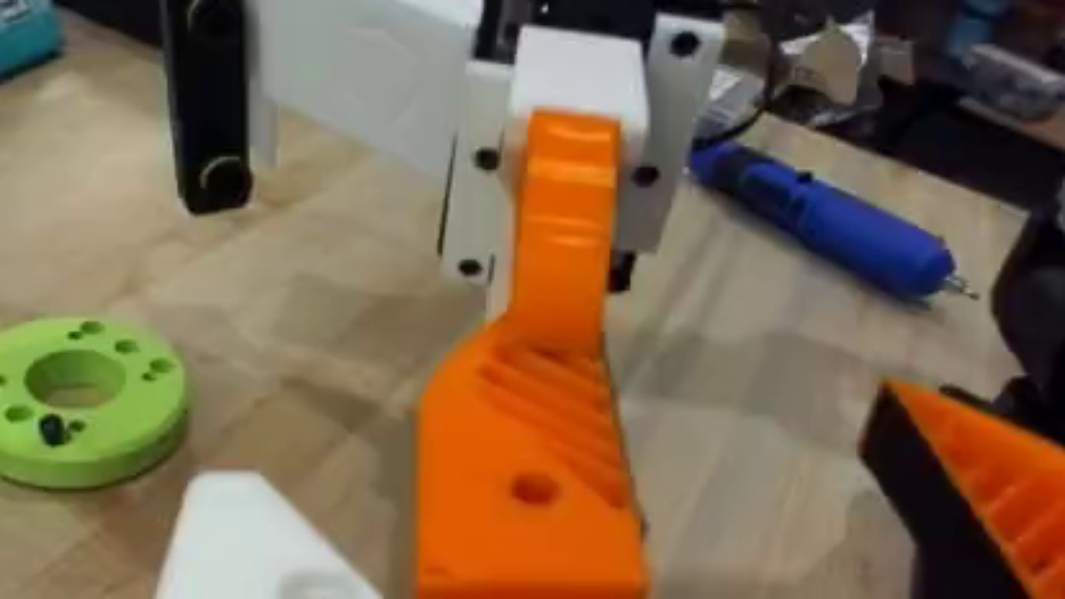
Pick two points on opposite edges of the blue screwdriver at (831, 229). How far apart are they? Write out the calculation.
True size: about 4.4 cm
Edges: (820, 253), (849, 195)
Size in pixels = sqrt((849 - 820)^2 + (253 - 195)^2) = 65 px
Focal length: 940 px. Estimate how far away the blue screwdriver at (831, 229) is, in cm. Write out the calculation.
Distance from the camera = focal length * true size / size in pixels = 940 * 4.4 / 65 = 63.6 cm
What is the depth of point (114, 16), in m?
0.70
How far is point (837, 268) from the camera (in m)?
0.66
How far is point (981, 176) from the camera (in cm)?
152.0
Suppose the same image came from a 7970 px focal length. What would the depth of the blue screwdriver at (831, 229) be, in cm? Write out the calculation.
Distance from the camera = focal length * true size / size in pixels = 7970 * 4.4 / 65 = 539.5 cm
